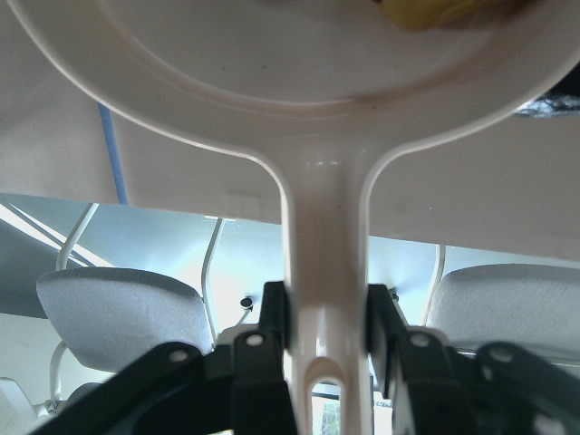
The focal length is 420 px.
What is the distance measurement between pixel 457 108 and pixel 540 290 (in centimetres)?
105.8

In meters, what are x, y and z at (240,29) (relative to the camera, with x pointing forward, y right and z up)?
(0.184, -0.023, 0.082)

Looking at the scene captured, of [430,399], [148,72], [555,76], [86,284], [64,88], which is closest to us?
[430,399]

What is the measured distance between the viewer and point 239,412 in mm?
82

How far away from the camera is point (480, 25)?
6.95 inches

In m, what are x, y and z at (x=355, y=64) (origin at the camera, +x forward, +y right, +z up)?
(0.185, 0.027, 0.067)

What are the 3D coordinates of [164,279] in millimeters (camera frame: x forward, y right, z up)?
(1197, -370, -181)

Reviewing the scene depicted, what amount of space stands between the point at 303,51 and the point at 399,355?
0.138m

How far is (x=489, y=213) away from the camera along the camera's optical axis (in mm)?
449

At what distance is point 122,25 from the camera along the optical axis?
0.571 ft

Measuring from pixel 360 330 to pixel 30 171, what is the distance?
46.5 centimetres

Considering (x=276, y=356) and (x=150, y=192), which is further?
(x=150, y=192)

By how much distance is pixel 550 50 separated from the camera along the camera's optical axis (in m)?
0.142

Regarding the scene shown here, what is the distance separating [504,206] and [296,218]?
1.216 ft

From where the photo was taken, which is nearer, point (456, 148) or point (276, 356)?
point (276, 356)

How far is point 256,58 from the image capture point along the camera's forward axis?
186 millimetres

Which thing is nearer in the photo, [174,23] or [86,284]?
[174,23]

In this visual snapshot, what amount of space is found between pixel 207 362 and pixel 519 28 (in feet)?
0.544

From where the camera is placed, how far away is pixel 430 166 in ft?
1.408

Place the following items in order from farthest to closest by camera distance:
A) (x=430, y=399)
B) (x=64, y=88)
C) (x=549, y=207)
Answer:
1. (x=549, y=207)
2. (x=64, y=88)
3. (x=430, y=399)

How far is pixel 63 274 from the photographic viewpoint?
1.200 metres

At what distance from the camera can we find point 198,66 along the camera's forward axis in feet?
0.600
